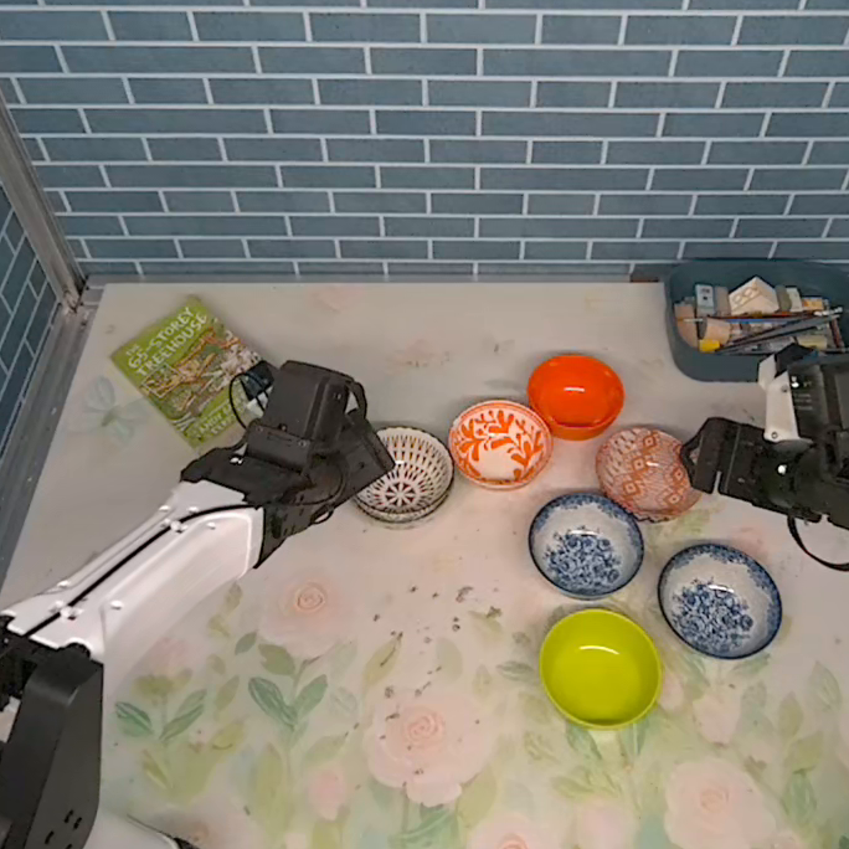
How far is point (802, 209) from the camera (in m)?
1.18
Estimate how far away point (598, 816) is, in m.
0.81
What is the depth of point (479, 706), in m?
0.88
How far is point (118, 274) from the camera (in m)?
1.26
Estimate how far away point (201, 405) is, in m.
1.06
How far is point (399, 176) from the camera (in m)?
1.15
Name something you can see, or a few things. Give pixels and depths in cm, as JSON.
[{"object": "plain orange bowl", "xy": [574, 396], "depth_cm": 108.5}, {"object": "lime green bowl", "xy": [603, 669], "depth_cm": 89.3}, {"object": "art supplies in bin", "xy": [755, 315], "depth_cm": 116.8}]
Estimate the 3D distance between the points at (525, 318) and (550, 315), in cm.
3.3
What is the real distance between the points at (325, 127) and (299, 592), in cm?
53.4
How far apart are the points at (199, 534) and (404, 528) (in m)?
0.39
